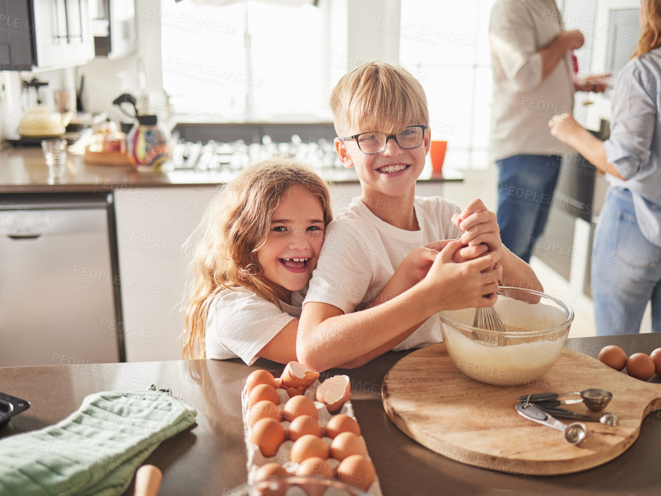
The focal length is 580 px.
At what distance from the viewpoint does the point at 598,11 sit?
304 centimetres

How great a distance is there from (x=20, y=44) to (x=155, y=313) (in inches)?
41.4

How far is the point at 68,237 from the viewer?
2105 millimetres

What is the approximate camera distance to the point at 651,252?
1648 mm

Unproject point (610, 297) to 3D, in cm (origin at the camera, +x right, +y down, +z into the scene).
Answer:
(85, 15, 175)

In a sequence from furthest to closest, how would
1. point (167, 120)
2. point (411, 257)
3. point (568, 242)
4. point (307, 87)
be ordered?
1. point (307, 87)
2. point (167, 120)
3. point (568, 242)
4. point (411, 257)

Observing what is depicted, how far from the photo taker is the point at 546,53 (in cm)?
212

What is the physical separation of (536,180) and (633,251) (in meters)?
0.66

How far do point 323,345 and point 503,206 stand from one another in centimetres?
156

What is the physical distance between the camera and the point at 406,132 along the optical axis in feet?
3.54

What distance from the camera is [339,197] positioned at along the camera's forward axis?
2.28 metres

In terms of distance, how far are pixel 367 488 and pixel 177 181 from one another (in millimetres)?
1753

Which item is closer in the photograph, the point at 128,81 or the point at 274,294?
the point at 274,294

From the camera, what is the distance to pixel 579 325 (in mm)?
2972

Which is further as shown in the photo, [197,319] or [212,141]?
[212,141]

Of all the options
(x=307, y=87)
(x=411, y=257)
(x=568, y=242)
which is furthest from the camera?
(x=307, y=87)

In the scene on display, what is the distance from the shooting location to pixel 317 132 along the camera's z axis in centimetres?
405

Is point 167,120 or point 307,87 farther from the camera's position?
point 307,87

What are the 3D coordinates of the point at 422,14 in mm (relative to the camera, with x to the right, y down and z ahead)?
(684, -1727, 4275)

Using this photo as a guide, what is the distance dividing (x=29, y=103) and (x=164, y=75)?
1.29m

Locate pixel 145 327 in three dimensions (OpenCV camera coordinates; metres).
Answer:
(-0.73, 0.32, 2.29)

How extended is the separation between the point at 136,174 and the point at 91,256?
375 mm

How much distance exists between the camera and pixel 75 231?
2113 mm
